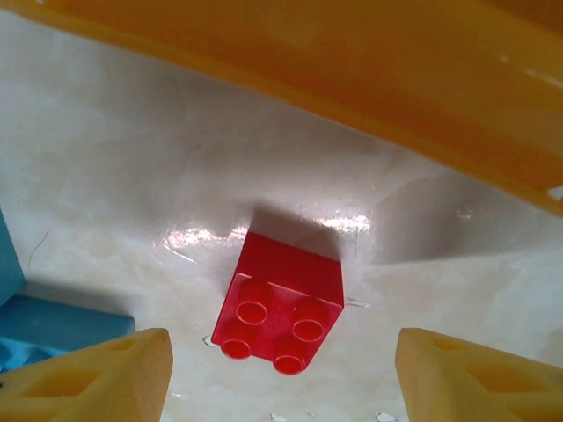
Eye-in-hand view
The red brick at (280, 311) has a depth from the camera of 3.8 in.
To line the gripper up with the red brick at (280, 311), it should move 0.0 in to the left and 0.2 in up.
